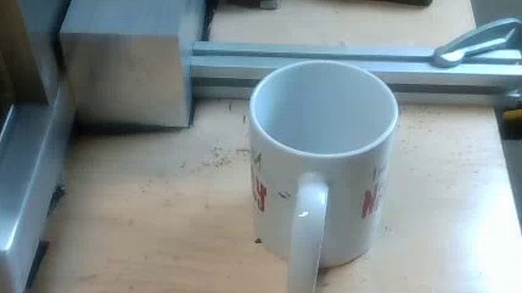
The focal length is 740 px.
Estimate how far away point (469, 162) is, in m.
0.516
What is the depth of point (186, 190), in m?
0.499
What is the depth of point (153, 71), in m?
0.498
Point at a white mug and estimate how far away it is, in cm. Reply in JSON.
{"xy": [323, 167], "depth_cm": 38.6}
